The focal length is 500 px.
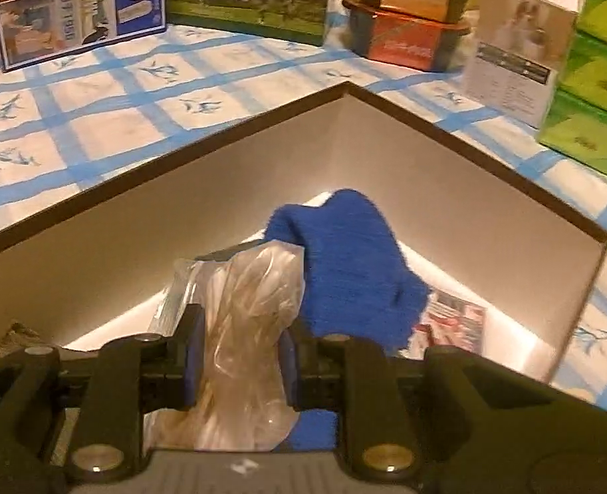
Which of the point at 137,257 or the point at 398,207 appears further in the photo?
the point at 398,207

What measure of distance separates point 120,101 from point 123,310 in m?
0.33

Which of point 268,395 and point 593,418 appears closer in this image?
point 593,418

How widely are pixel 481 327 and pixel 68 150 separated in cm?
43.0

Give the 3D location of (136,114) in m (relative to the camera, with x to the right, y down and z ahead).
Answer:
(-0.192, -0.151, 0.534)

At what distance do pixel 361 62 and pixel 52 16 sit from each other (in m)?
0.47

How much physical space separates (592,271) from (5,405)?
33.8 centimetres

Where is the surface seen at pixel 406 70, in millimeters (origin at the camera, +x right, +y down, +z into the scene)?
(165, -268, 725)

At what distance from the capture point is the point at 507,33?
0.60 m

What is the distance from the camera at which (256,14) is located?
0.73 metres

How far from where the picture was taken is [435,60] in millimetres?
716

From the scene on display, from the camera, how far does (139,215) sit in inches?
11.53

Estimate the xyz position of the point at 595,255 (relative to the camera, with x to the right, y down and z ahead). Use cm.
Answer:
(20.8, 1.1, 30.7)

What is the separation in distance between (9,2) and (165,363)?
0.66 m

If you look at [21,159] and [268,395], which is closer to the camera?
[268,395]

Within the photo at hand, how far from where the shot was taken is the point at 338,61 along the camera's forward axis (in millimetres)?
712

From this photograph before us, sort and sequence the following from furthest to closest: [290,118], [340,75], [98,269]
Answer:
[340,75], [290,118], [98,269]

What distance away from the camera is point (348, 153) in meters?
0.43

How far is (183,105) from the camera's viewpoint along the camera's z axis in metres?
0.56

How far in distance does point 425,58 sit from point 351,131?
38.6cm

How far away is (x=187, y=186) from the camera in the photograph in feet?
1.03

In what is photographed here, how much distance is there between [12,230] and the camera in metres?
0.23

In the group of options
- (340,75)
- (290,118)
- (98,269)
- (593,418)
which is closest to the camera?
(593,418)
